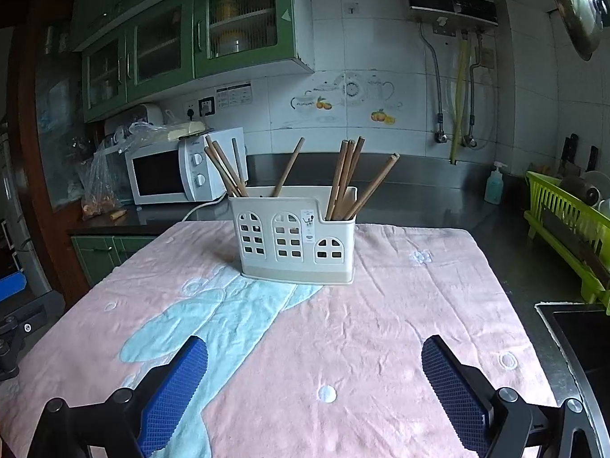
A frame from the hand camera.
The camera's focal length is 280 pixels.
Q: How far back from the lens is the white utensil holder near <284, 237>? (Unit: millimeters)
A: Somewhere near 420 millimeters.
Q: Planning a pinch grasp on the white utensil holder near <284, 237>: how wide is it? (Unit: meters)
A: Probably around 0.191 meters.
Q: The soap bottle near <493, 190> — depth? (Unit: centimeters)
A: Around 86.6 centimeters.
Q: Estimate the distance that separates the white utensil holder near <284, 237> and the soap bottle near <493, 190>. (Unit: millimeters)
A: It's about 890 millimeters.
